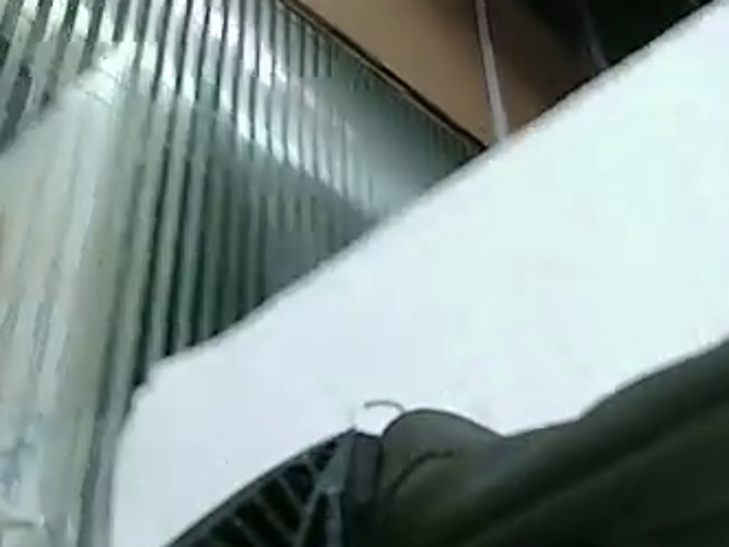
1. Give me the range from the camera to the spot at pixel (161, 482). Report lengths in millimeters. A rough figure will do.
roughly 647 millimeters
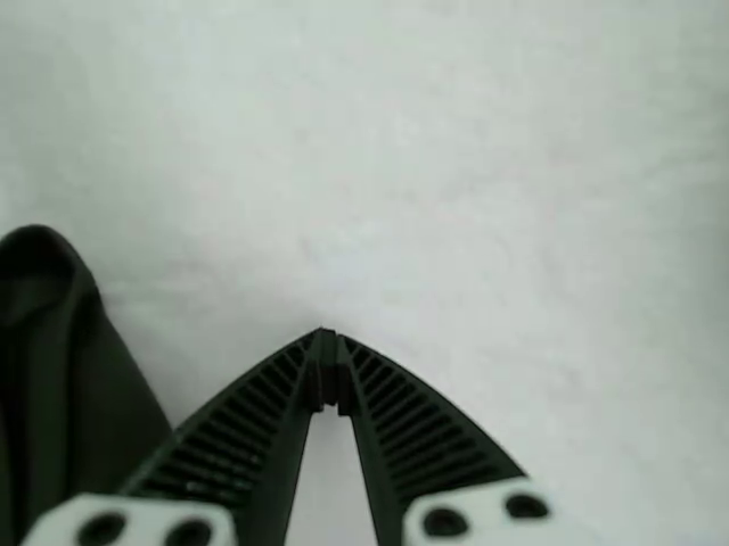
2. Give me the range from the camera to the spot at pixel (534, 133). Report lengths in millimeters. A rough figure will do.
roughly 132 millimeters
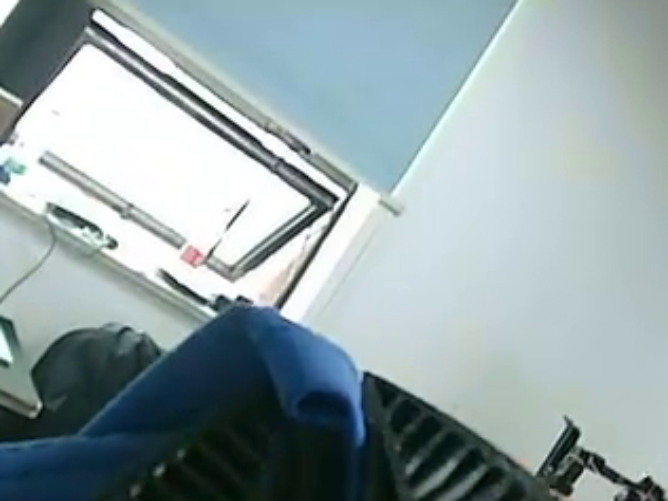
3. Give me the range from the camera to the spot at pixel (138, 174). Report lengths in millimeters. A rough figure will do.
roughly 2426 millimeters
